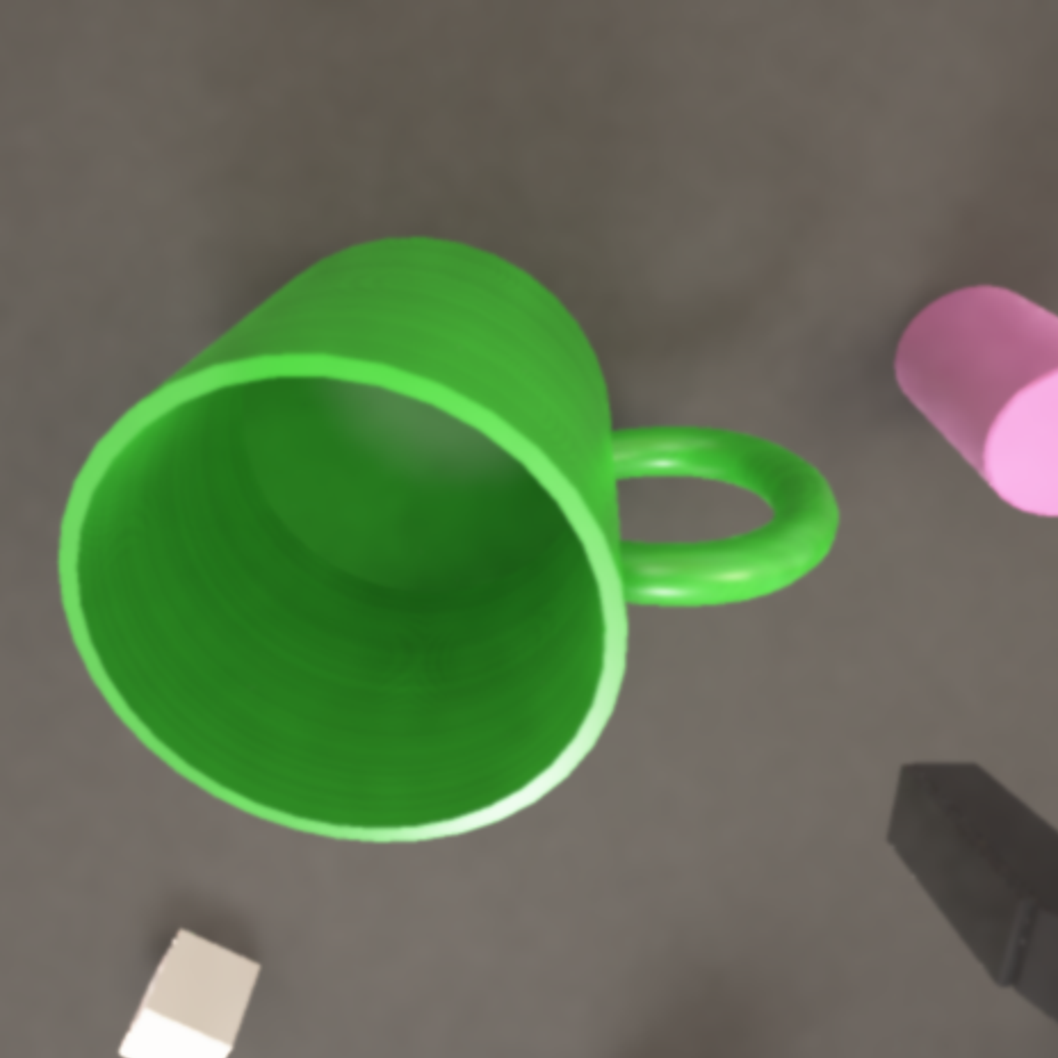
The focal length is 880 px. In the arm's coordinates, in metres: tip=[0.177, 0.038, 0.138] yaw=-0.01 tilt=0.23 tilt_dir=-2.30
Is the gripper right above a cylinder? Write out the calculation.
Cylinder: at (1027, 400)
Going straight down, the gripper lands at: (507, 414)
Gap right in the picture ≈ 0.084 m
Gap up in the picture ≈ 0.023 m
Picture right, in the arm's axes = (cos(yaw), sin(yaw)) = (cos(-0.01), sin(-0.01)) = (1.000, -0.010)
Picture up, in the arm's axes = (-sin(yaw), cos(yaw)) = (0.010, 1.000)
Move = gap right * picture right + gap up * picture up = 0.084 * (1.000, -0.010) + 0.023 * (0.010, 1.000) = (0.084, 0.022) m
Target = tip + move = (0.177, 0.038) + (0.084, 0.022) = (0.261, 0.060) m
Distance to move = sqrt(0.084^2 + 0.022^2) = 0.087 m
Lined up (within 0.02 m)? 0.087 >= 0.02, so no
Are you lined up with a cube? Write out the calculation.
Cube: at (192, 1011)
Going straight down, the gripper lands at: (507, 414)
Gap right in the picture ≈ -0.099 m
Gap up in the picture ≈ -0.213 m
Picture right, in the arm's axes = (cos(yaw), sin(yaw)) = (cos(-0.01), sin(-0.01)) = (1.000, -0.010)
Picture up, in the arm's axes = (-sin(yaw), cos(yaw)) = (0.010, 1.000)
Move = gap right * picture right + gap up * picture up = -0.099 * (1.000, -0.010) + (-0.213) * (0.010, 1.000) = (-0.101, -0.212) m
Target = tip + move = (0.177, 0.038) + (-0.101, -0.212) = (0.076, -0.174) m
Distance to move = sqrt((-0.101)^2 + (-0.212)^2) = 0.235 m
Lined up (within 0.02 m)? 0.235 >= 0.02, so no
